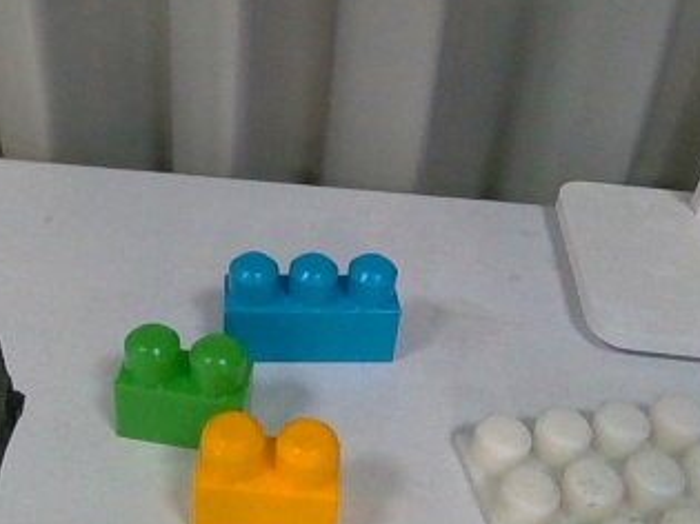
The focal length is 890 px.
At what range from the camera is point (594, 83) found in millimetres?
648

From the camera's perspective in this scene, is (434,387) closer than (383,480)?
No

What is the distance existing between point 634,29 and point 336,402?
34.1 centimetres

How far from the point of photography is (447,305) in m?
0.572

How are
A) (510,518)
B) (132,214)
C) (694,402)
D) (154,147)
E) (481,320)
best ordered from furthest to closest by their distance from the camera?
(154,147), (132,214), (481,320), (694,402), (510,518)

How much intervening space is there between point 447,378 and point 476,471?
0.071 metres

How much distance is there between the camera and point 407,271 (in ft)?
1.968

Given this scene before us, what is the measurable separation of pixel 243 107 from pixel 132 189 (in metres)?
0.105

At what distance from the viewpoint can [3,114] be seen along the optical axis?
66.6 cm

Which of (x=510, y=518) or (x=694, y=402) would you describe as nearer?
(x=510, y=518)

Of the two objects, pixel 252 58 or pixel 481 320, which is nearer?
pixel 481 320

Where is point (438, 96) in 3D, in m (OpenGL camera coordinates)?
(0.066, 0.125, -0.669)

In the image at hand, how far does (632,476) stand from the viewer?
439 millimetres

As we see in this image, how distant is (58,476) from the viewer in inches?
16.84

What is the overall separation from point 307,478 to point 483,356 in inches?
7.06

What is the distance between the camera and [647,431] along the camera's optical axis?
46.4 centimetres

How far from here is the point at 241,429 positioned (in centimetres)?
39.1

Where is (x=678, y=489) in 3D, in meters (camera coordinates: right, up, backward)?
(0.152, -0.105, -0.433)

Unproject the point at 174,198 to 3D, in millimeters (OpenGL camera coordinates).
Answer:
(-131, 47, -651)

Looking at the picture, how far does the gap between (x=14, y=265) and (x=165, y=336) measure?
188 millimetres

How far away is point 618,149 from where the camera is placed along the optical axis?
0.675 metres

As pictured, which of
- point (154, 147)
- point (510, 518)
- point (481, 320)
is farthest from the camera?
point (154, 147)

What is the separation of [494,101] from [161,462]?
39.6 cm
